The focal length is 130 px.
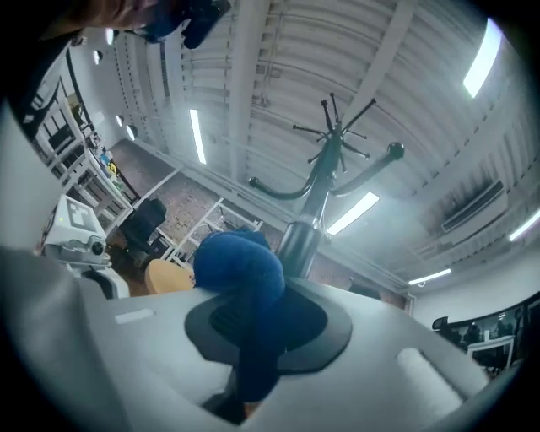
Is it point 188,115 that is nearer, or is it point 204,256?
point 204,256

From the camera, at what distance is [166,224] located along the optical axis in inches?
98.85

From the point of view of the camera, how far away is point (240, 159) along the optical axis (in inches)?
98.54

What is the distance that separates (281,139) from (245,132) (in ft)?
2.252

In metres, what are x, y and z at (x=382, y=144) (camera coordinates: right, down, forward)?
(1.529, -0.964, 1.316)

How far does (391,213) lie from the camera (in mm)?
1885

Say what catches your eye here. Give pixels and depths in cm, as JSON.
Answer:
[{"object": "cloth", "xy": [243, 274], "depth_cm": 8.4}, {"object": "pole", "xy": [305, 222], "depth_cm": 15.8}]

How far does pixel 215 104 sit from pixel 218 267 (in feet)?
9.988

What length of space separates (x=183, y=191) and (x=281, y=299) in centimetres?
385.3

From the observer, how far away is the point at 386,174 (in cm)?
155.9

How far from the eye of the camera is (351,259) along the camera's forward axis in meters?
2.957

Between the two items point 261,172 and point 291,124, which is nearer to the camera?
point 291,124

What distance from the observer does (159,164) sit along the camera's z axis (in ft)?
10.480

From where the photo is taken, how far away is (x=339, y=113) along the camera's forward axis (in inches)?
52.71

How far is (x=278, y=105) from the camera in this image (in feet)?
5.278

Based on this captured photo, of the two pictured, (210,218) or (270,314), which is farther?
(210,218)

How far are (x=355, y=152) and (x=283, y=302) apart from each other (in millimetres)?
476

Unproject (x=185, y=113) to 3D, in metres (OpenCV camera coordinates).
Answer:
(-1.999, -2.300, 2.125)
